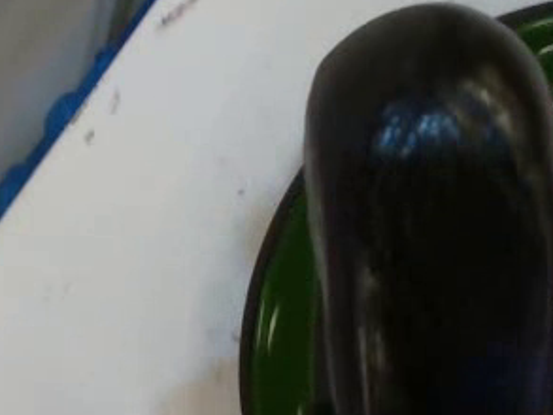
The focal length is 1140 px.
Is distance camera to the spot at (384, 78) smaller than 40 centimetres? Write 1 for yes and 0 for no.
1
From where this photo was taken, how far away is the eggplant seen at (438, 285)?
14.8 centimetres
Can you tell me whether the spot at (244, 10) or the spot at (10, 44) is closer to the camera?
the spot at (244, 10)
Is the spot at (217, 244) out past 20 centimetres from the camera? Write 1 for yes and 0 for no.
1
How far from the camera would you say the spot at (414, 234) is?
14.7 centimetres
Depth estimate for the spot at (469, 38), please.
15.0 centimetres
